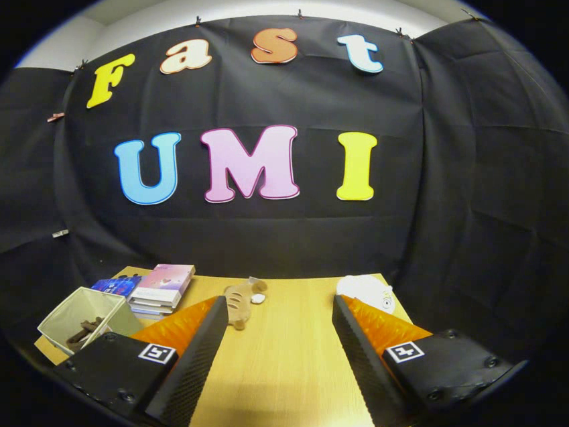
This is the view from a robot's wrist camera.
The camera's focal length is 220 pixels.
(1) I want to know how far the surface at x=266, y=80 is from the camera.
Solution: Approximately 709 millimetres.
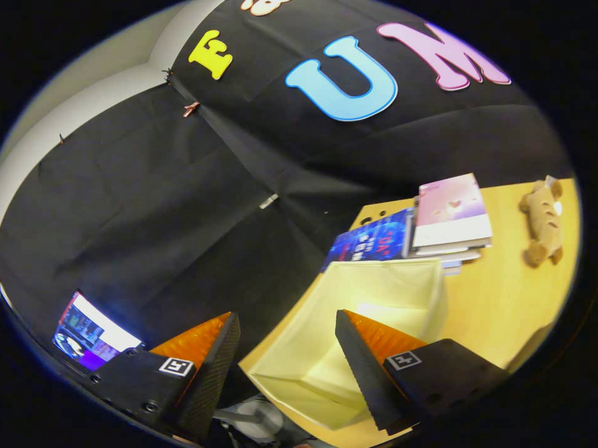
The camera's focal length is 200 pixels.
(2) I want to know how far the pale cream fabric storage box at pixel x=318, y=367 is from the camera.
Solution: Approximately 310 millimetres.
